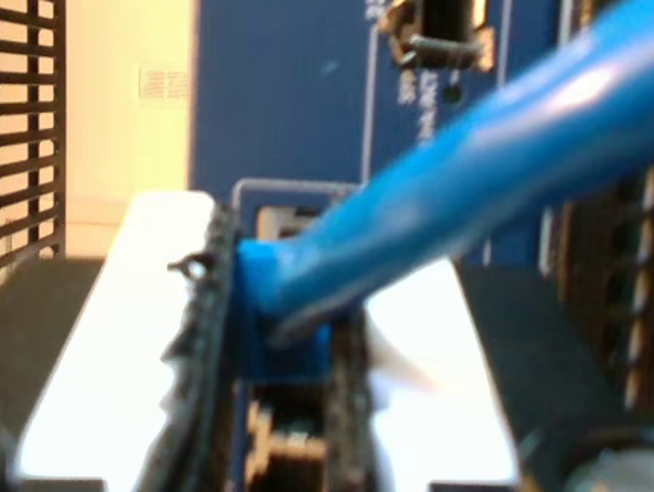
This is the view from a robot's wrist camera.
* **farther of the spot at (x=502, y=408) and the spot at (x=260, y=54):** The spot at (x=260, y=54).
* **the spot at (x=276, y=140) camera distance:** 12.3cm.
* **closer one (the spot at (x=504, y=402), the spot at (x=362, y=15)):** The spot at (x=504, y=402).
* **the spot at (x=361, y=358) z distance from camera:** 7.9cm.
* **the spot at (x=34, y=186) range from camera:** 51.3cm.
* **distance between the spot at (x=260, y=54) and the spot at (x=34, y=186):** 42.2cm.
